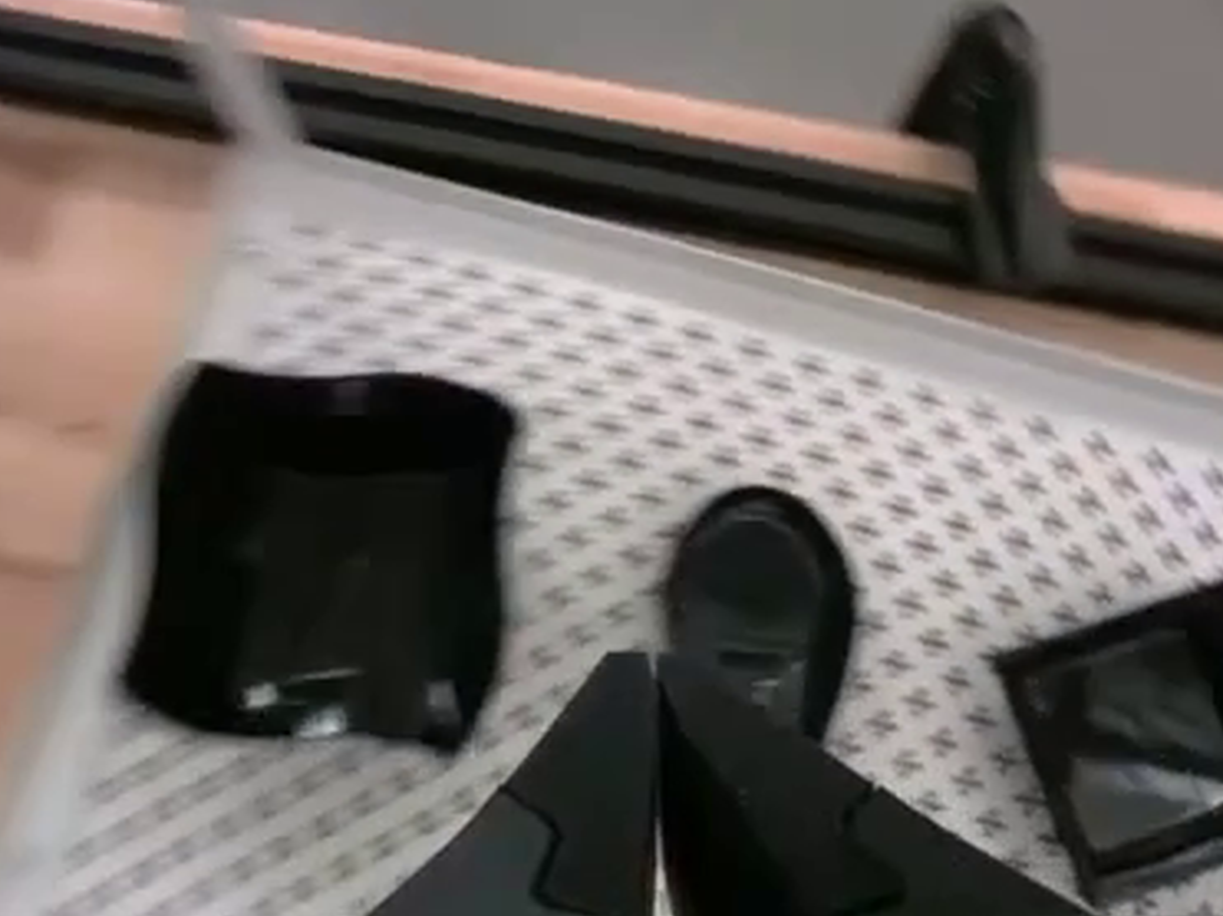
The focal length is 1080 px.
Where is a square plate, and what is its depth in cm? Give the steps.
Position in the image: (328, 558)
Edge pixels: (307, 737), (332, 378)
Size in the image = √((332 − 307)² + (737 − 378)²) = 360 px
True size ≈ 8.7 cm
Distance = focal length × true size ÷ size in the image = 1080 × 8.7 ÷ 360 = 26.1 cm
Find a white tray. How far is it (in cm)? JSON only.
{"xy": [1026, 535], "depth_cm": 28.3}
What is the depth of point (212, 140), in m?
0.310
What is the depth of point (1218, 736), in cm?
26.0
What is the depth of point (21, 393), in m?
0.296
